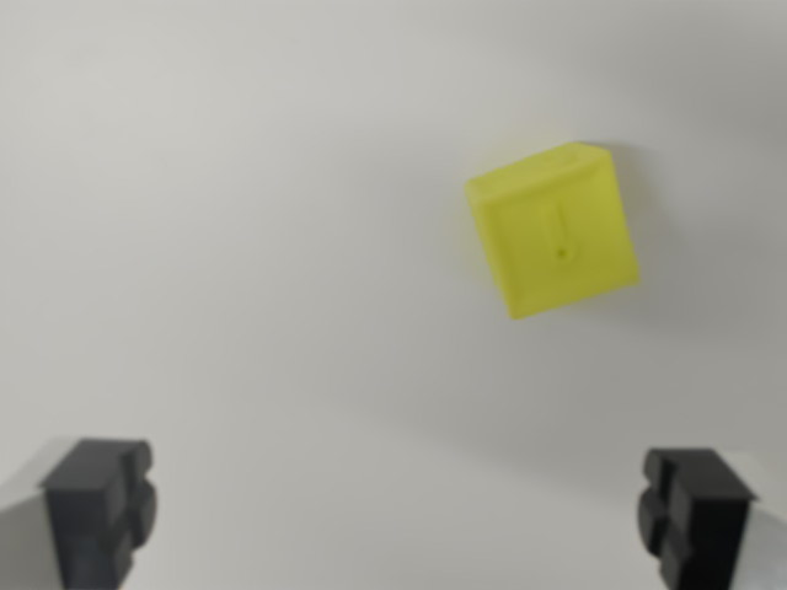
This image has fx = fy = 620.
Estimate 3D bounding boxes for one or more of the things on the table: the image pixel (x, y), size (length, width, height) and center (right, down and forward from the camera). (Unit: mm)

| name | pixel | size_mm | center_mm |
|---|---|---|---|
| yellow cube | [551, 224] | [57, 57, 52] | [66, -31, 275] |

